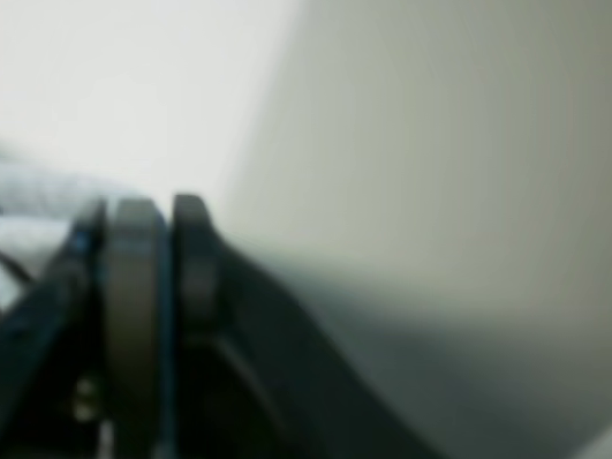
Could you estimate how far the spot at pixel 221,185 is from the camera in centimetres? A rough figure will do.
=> approximately 24 centimetres
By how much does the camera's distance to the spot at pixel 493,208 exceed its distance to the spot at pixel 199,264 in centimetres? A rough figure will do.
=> approximately 17 centimetres
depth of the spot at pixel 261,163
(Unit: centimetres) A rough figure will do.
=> approximately 25 centimetres
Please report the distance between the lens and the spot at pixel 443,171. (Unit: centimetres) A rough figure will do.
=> approximately 26 centimetres
